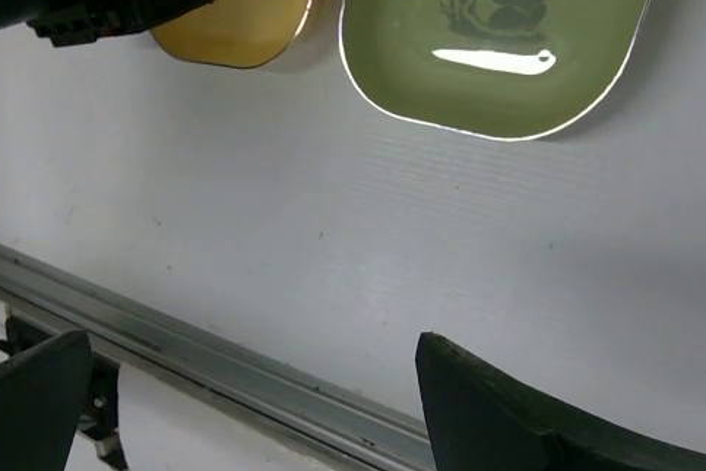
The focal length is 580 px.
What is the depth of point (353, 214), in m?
0.374
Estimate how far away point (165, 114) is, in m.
0.451
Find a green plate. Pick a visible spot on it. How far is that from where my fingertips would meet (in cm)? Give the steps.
Where the fingertips would meet: at (250, 345), depth ≈ 14.9 cm
Green plate: at (486, 29), depth ≈ 29.8 cm
Ahead = object depth − fingertip depth = 29.8 − 14.9 = 14.9 cm
Right of the fingertips ≈ 11.7 cm
Down from the fingertips ≈ -14.5 cm
Straight-line distance = √(ahead² + right² + down²) = √(14.9² + 11.7² + (-14.5)²) = 23.9 cm
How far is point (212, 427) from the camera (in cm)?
50.1
